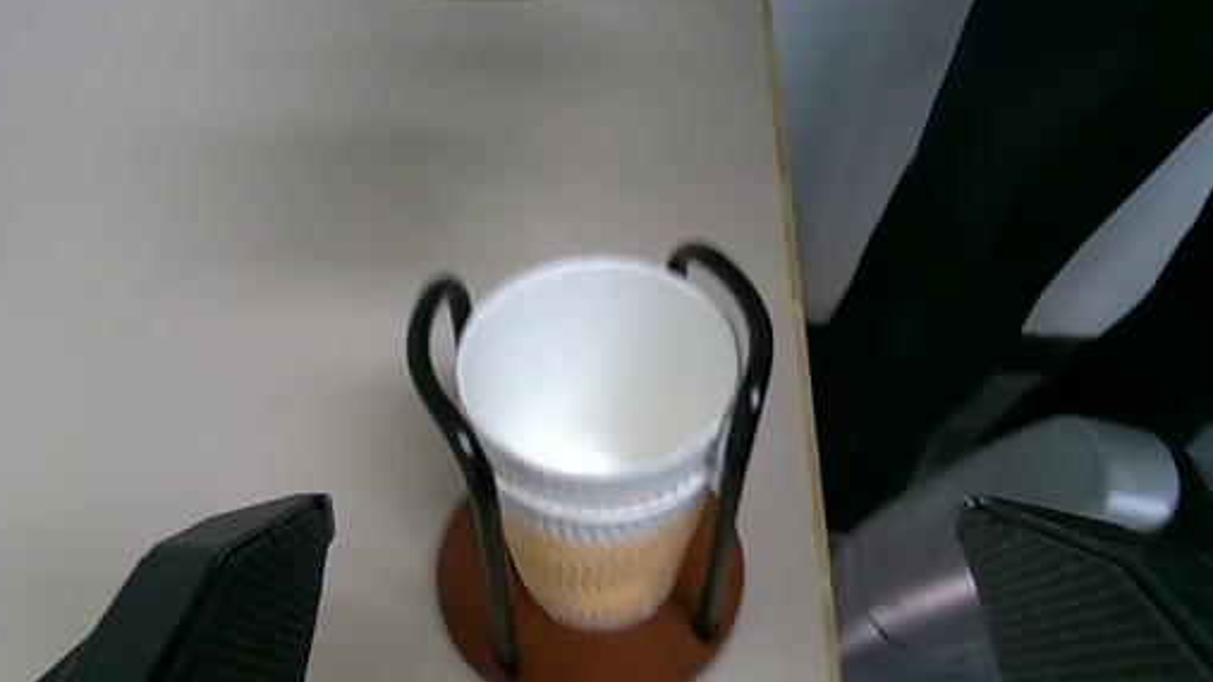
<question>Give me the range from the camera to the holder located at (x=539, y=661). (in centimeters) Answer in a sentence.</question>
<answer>Along the camera's viewing axis, the holder located at (x=539, y=661) is 30.5cm out.</answer>
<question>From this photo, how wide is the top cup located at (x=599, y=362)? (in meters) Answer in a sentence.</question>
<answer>Side to side, the width of the top cup located at (x=599, y=362) is about 0.067m.</answer>
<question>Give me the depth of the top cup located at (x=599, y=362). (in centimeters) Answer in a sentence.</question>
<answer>From where the picture was taken, the top cup located at (x=599, y=362) is about 24.8cm away.</answer>
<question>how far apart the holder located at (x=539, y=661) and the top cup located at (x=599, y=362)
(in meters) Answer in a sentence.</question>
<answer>The segment joining the holder located at (x=539, y=661) and the top cup located at (x=599, y=362) has a length of 0.108m.</answer>
